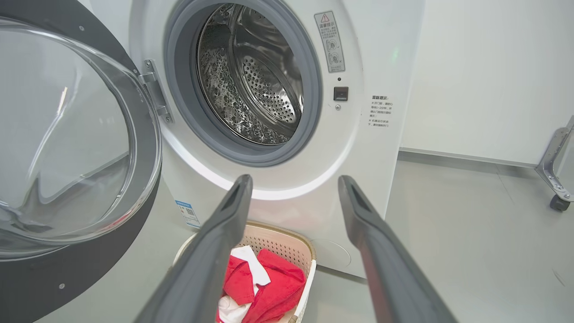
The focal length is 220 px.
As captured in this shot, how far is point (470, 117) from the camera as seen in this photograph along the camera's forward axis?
0.75 metres

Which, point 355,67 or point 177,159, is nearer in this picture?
point 355,67

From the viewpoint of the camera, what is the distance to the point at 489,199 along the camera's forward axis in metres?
0.70

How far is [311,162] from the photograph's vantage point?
0.40 m

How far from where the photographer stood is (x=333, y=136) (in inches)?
14.01

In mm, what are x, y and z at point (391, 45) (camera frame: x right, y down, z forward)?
(123, -134, 250)

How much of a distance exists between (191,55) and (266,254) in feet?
1.50

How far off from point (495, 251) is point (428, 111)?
48.4 cm

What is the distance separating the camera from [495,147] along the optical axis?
77.2cm

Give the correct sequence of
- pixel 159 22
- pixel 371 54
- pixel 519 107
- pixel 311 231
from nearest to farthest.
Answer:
pixel 371 54 < pixel 159 22 < pixel 311 231 < pixel 519 107

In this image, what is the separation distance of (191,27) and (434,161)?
98.3 centimetres

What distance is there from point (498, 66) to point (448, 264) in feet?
2.02

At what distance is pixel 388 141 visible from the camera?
310mm

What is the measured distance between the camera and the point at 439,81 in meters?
0.73

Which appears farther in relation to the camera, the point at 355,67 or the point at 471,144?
the point at 471,144

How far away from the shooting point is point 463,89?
2.342 ft

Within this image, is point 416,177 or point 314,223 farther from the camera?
point 416,177

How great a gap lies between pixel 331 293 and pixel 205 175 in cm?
39.3

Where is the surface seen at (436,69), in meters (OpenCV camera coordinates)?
(0.504, -0.303, 0.712)

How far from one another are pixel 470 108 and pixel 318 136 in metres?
0.70

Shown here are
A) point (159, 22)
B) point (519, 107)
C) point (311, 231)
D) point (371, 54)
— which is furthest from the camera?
point (519, 107)

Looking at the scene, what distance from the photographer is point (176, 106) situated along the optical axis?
444 mm

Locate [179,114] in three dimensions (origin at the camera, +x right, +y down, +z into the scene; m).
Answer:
(-0.219, -0.096, 0.458)
